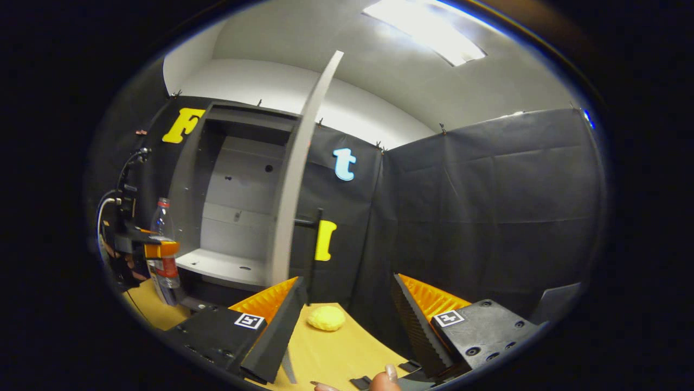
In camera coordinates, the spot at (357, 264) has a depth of 120.4 centimetres.
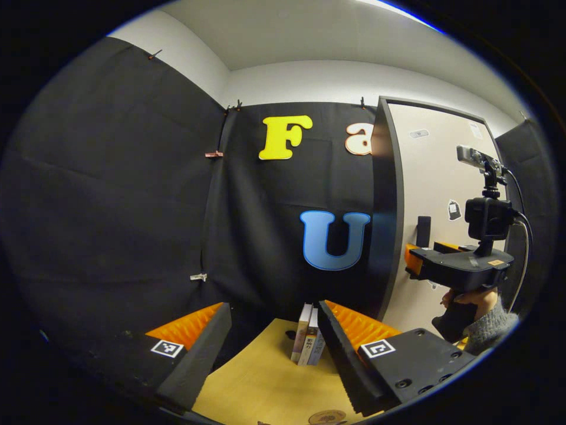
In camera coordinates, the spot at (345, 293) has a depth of 78.2 centimetres.
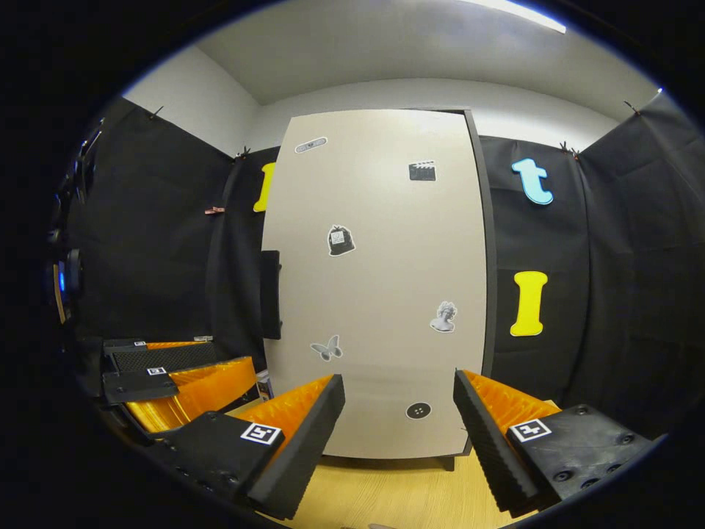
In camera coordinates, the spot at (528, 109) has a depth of 86.2 centimetres.
